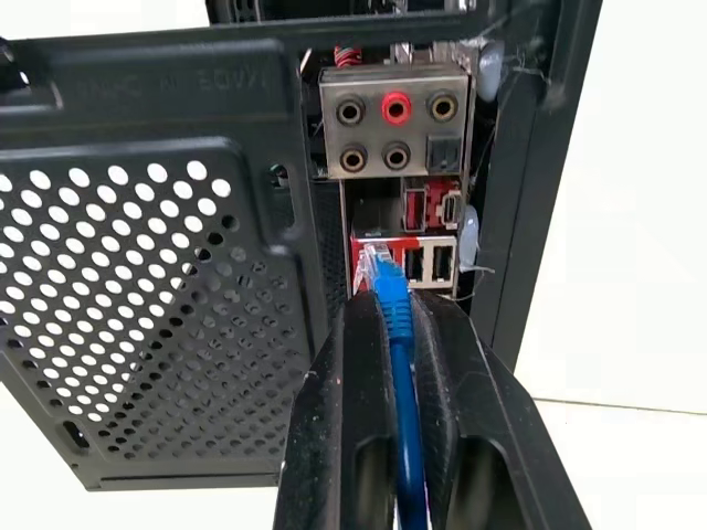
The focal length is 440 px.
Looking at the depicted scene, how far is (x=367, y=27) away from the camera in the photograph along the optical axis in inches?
3.78

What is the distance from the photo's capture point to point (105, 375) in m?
0.159

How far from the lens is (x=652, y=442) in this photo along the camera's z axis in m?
0.215

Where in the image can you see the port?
[363, 246]

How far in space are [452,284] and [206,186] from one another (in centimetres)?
7.9

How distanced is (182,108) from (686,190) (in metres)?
0.221

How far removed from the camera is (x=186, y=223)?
0.121 m

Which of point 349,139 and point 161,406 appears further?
point 161,406

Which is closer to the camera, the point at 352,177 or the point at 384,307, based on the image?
the point at 384,307

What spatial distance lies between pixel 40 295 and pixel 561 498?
15.0cm

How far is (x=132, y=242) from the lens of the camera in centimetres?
12.5

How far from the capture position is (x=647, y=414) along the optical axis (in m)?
0.226

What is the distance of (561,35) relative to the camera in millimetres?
94

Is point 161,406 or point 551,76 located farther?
point 161,406

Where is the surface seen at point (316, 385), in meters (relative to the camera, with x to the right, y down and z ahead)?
(-0.005, 0.018, 0.067)

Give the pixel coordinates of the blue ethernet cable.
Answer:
[401, 377]

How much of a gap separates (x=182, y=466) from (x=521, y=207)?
0.575 ft

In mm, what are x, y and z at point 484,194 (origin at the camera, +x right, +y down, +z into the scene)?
(38, -19, 120)

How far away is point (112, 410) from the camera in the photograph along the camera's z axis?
0.170 m
